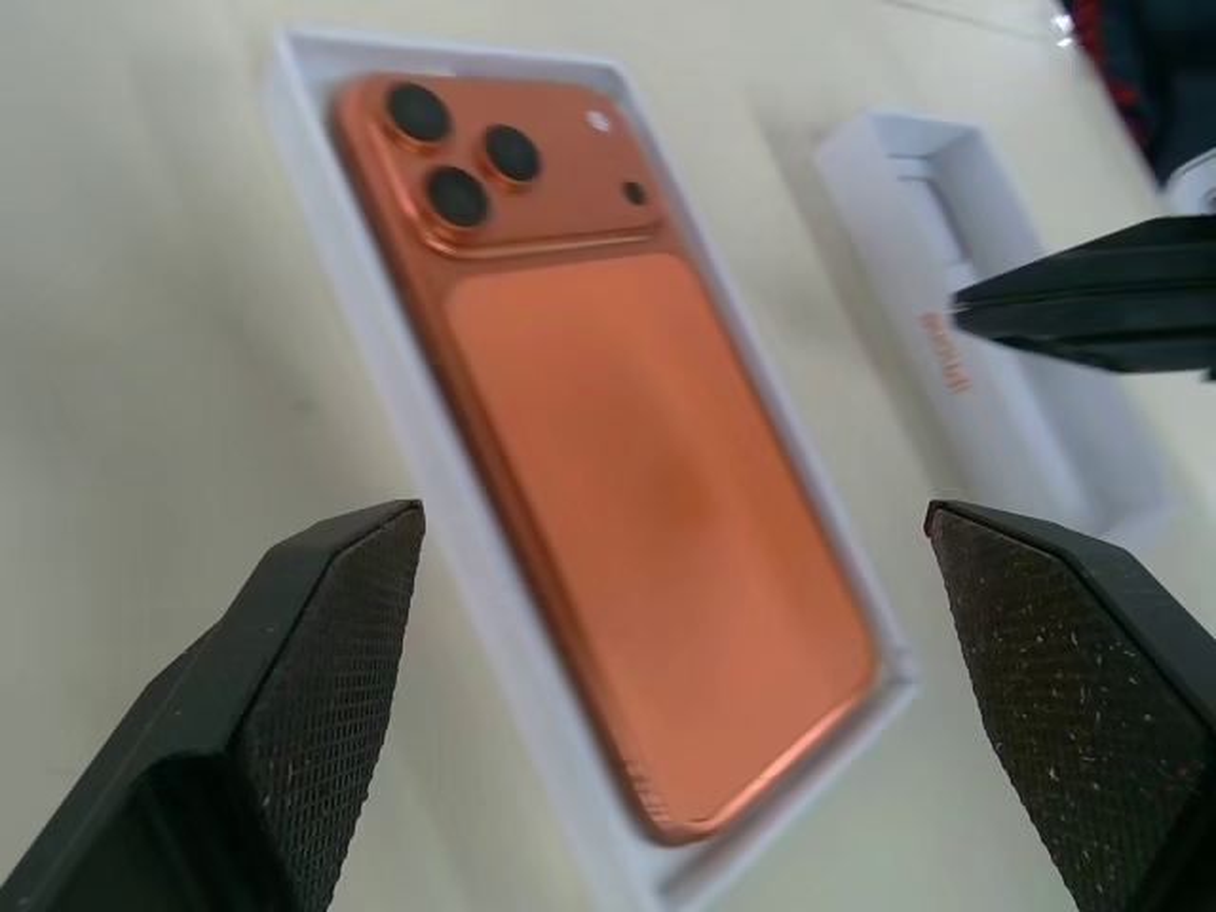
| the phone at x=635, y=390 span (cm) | 15.8 |
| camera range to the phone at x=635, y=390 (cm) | 15.8 |
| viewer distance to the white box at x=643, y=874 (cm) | 12.3 |
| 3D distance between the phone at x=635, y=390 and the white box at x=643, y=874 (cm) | 9.0 |
